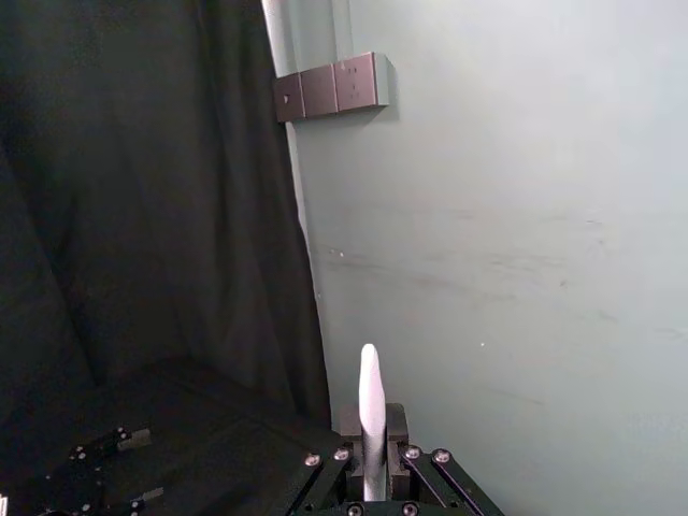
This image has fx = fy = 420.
From the viewpoint of this photo, the point at [498, 264] is 28 inches away.
Along the camera's viewing axis, the point at [401, 247] is 33 inches out.
The real-world distance between the point at [67, 296] and the point at [401, 247] is approximately 25 inches.
